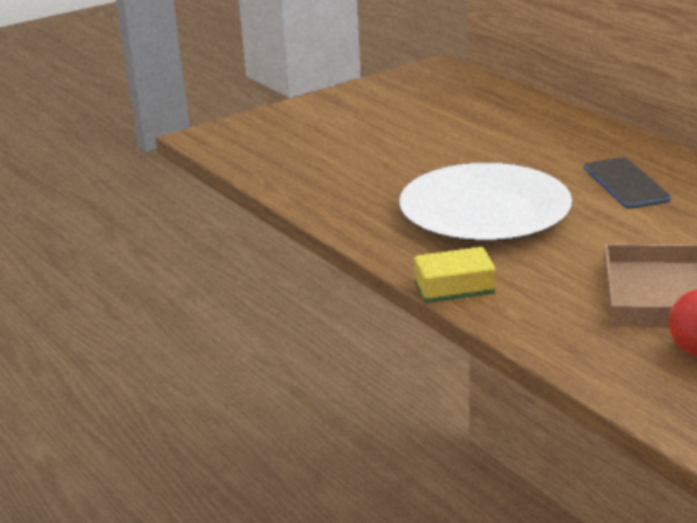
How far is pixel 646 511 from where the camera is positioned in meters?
2.341

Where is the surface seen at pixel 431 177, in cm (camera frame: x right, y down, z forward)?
(12.0, -12.1, 177.5)

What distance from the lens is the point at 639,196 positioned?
171.4 cm

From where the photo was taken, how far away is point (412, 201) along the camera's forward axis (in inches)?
67.64

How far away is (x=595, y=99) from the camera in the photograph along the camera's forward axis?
6.871 ft

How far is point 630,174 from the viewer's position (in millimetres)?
1778

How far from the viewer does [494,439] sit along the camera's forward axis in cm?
270.5

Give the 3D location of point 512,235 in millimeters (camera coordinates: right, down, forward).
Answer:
(215, -34, 1599)

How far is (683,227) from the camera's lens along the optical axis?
1.642 m

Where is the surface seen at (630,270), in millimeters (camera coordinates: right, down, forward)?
(359, 11, 1542)

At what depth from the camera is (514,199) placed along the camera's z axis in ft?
5.691

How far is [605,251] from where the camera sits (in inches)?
60.65
